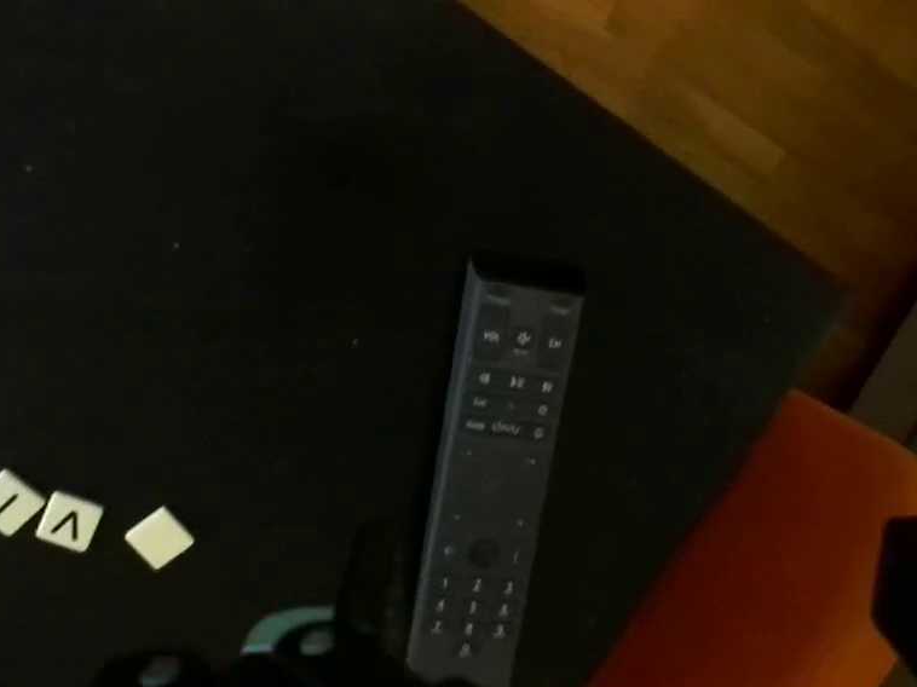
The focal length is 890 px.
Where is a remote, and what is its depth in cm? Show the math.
Position in the image: (517, 330)
Edge pixels: (437, 466), (547, 483)
Size in the image = √((547 − 437)² + (483 − 466)²) = 111 px
Physical size ≈ 4.4 cm
Distance from the camera = focal length × physical size ÷ size in the image = 890 × 4.4 ÷ 111 = 35.3 cm
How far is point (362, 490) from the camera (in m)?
0.362
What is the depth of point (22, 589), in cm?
34.4
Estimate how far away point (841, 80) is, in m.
1.317
